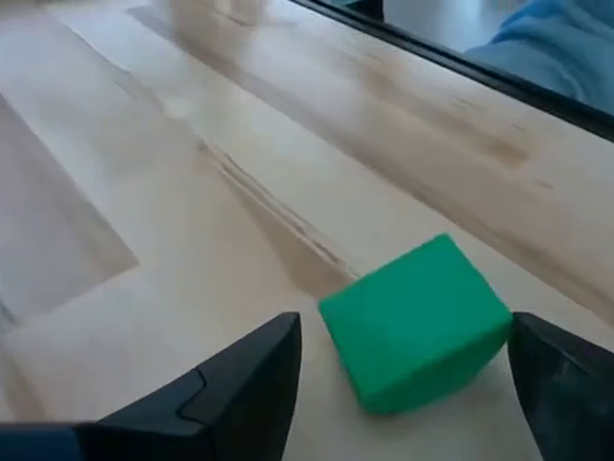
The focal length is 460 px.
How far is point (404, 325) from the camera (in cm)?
10.3
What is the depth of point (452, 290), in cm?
10.6
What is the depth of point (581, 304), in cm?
13.4
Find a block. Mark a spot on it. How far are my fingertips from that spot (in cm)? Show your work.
Where the fingertips would meet: at (411, 336), depth ≈ 11.0 cm
Block: at (411, 321), depth ≈ 10.3 cm
Forward = object depth − fingertip depth = 10.3 − 11.0 = -0.7 cm
Right of the fingertips ≈ -0.1 cm
Down from the fingertips ≈ -0.4 cm
Total distance = √(forward² + right² + down²) = √((-0.7)² + (-0.1)² + (-0.4)²) = 0.8 cm
